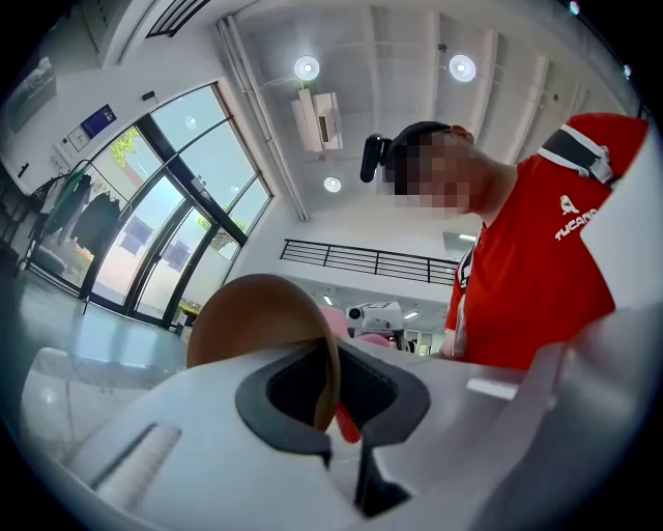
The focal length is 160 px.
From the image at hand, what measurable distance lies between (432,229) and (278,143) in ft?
17.46

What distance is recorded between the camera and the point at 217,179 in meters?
2.79

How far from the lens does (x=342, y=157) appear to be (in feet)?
14.55

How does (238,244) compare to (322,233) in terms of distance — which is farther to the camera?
(322,233)

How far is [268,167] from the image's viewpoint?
3.78 m

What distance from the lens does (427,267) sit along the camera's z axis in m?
4.16

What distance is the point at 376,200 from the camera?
548.4cm

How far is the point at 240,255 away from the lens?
3711mm

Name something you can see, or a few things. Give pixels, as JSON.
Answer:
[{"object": "bowl", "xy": [260, 316]}]

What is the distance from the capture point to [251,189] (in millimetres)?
3860

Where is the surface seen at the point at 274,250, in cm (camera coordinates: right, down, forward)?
(-166.9, -36.7, 478.2)

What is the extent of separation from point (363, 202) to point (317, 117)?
129.10 inches

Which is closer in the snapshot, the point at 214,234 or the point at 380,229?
the point at 214,234

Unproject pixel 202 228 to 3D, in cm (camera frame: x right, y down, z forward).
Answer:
(-257.3, -69.2, 271.2)

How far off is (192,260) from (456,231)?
24.593ft

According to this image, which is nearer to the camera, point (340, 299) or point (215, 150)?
point (215, 150)

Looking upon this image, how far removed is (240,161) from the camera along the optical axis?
3.27m

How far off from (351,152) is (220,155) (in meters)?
3.66
